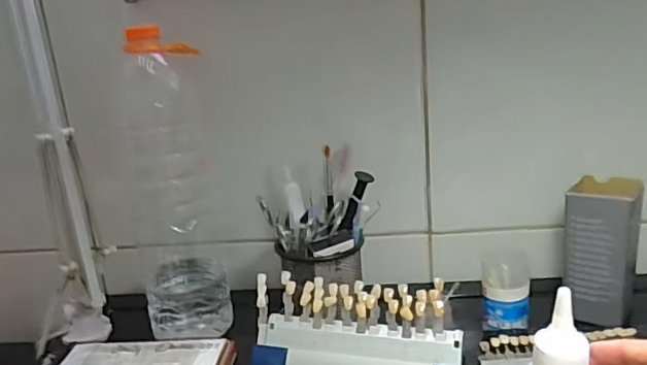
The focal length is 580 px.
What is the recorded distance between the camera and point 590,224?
537 mm

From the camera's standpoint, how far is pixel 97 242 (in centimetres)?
56.9

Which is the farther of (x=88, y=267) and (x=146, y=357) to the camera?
(x=88, y=267)

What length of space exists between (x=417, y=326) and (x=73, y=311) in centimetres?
35.8

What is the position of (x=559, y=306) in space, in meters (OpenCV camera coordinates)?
(0.126, 0.066, 0.308)

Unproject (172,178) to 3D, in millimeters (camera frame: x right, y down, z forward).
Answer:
(-148, -4, 566)

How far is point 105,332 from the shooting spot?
62.1cm

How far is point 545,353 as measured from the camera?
31.1cm

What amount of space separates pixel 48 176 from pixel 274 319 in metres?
0.24

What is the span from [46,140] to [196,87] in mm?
142

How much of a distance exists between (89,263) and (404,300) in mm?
308

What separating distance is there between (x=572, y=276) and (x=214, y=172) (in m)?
0.37

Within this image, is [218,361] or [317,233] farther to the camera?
[317,233]

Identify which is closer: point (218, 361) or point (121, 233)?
point (218, 361)

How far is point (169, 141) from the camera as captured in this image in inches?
21.90

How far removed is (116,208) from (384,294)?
27.7 cm

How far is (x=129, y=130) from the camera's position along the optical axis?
1.797 ft

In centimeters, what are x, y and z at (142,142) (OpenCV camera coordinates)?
(-17.3, -3.8, 55.4)

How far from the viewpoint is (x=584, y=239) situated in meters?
0.55

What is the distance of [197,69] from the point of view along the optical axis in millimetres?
558

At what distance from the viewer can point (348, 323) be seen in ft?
1.61
